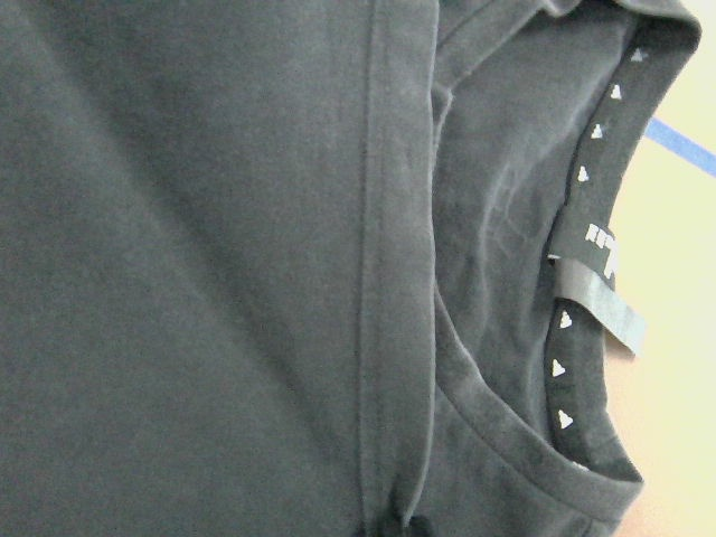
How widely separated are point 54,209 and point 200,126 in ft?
0.159

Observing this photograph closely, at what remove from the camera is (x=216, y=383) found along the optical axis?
155 mm

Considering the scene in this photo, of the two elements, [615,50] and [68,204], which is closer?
[68,204]

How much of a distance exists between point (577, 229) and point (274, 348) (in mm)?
126

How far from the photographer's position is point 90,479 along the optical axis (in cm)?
14.5

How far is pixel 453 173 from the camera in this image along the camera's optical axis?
19.3 centimetres

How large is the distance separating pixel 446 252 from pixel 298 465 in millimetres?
89

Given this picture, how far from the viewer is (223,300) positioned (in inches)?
6.29

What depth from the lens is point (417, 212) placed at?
171 millimetres

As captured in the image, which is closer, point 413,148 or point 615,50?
point 413,148

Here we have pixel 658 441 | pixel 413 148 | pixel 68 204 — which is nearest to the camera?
pixel 68 204

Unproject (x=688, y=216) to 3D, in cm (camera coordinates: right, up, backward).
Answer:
(14.4, 2.2, -22.6)

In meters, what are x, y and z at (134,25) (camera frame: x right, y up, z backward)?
(-0.069, 0.074, -0.158)

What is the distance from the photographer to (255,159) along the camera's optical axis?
0.161 meters

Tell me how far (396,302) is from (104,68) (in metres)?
0.115

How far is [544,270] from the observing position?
0.200 m

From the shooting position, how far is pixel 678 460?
0.216 metres

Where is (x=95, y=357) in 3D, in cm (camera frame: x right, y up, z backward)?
(-7.5, -2.6, -14.8)

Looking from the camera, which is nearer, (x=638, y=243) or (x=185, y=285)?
(x=185, y=285)

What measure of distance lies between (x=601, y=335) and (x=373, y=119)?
12.2 cm

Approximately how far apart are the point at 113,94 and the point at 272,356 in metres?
0.093

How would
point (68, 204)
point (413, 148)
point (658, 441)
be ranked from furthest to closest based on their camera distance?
point (658, 441) > point (413, 148) > point (68, 204)

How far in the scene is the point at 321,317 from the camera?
16.4 centimetres
